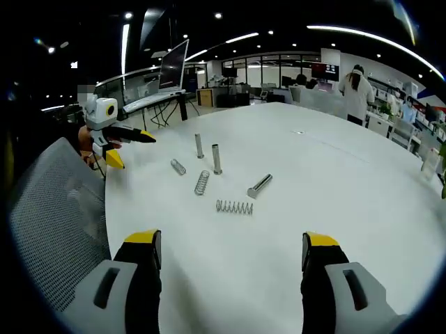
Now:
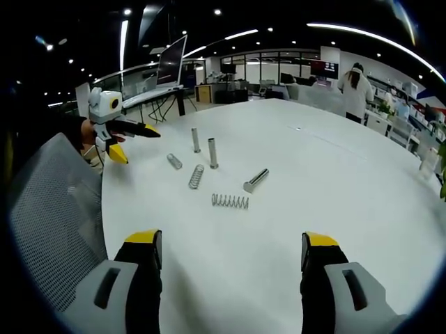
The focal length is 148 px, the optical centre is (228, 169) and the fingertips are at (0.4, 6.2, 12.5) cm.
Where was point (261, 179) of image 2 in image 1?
[265, 185]
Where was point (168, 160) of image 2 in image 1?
[171, 165]
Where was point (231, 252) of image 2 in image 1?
[235, 257]
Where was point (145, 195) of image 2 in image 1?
[148, 201]
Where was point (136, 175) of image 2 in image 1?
[135, 180]
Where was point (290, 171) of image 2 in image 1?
[293, 176]
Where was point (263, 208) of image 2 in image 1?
[267, 213]
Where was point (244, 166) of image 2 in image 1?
[247, 171]
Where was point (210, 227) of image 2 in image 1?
[214, 232]
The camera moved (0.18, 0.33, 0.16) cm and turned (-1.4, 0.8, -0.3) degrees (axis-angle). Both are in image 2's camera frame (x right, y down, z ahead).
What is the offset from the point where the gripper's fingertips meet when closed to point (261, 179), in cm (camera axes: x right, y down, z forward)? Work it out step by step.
Match in image 1: (265, 185)
Lens distortion: small
Corrected for the turn = (265, 185) rotated by (1.4, -0.8, 0.3) degrees = (263, 181)
Shift in x = 263 - 261 = 2 px, too small to triangulate
Depth by eye ≈ 24.7 cm
Right of the camera ≈ 5.7 cm
Down from the camera ≈ 1.7 cm
From the fingertips = (right, down, depth) - fingertips = (5.7, 1.7, 24.7) - (0.4, 6.2, 12.5) = (5.3, -4.5, 12.2) cm
Between the fingers? no
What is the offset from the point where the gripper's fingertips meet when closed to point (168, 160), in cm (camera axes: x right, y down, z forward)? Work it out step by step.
Match in image 1: (171, 165)
Lens distortion: small
Corrected for the turn = (171, 165) rotated by (1.4, -0.8, 0.3) degrees = (169, 161)
Shift in x = 169 - 168 = 1 px, too small to triangulate
Depth by eye ≈ 31.8 cm
Right of the camera ≈ -13.7 cm
Down from the camera ≈ -2.1 cm
From the fingertips = (right, down, depth) - fingertips = (-13.7, -2.1, 31.8) - (0.4, 6.2, 12.5) = (-14.1, -8.3, 19.3) cm
Between the fingers? no
